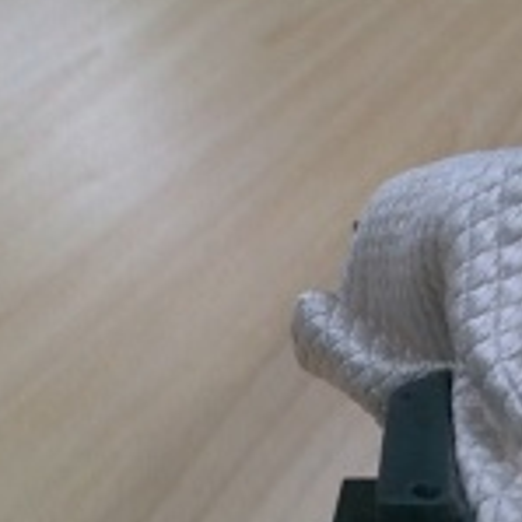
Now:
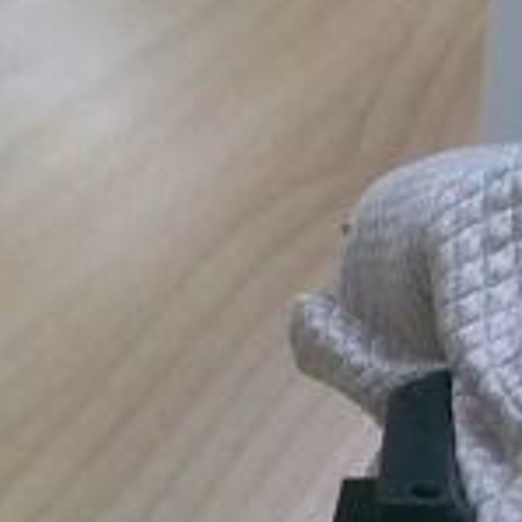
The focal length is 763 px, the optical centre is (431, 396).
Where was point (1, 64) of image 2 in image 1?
[71, 172]
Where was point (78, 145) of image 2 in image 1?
[144, 250]
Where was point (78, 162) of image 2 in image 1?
[145, 268]
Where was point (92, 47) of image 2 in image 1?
[155, 154]
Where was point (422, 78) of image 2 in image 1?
hidden
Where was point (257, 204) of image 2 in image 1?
hidden
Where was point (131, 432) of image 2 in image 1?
out of view
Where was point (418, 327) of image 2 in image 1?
moved
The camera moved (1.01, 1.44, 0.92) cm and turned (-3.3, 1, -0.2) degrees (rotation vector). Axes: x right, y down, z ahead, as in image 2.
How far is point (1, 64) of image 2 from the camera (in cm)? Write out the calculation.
Match in image 1: (71, 172)
Lens distortion: small
Corrected for the turn = (71, 172) rotated by (3.3, -1, 0.2) degrees = (48, 120)
Shift in y = 120 - 64 = 56 px
Pixels from centre = 120 - 396 = -276 px
Depth = (focal length * move down - pixels from centre * move ahead) / shift = (763 * 1.44 - (-276) * 0.92) / 56 = (1098.72 - (-253.92)) / 56 = 1352.64 / 56 = 24.2 cm
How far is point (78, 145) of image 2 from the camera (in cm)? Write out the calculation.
Match in image 1: (144, 250)
Lens distortion: small
Corrected for the turn = (144, 250) rotated by (3.3, -1, 0.2) degrees = (125, 202)
Shift in y = 202 - 145 = 57 px
Pixels from centre = 202 - 396 = -194 px
Depth = (focal length * move down - pixels from centre * move ahead) / shift = (763 * 1.44 - (-194) * 0.92) / 57 = (1098.72 - (-178.48)) / 57 = 1277.2 / 57 = 22.4 cm
